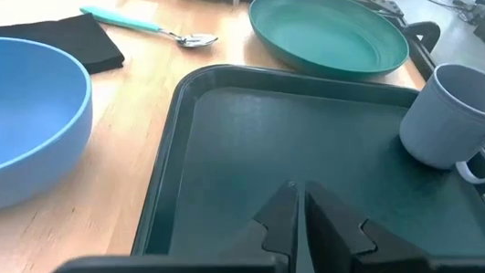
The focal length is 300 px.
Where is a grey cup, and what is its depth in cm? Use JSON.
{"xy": [465, 107], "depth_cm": 27.0}
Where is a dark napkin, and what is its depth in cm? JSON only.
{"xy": [76, 35], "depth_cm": 36.0}
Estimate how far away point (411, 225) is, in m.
0.277
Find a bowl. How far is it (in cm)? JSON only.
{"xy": [36, 81], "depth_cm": 25.7}
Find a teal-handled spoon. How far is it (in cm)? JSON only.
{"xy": [199, 39], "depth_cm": 40.8}
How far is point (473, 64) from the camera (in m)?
2.518
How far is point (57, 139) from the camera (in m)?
0.188
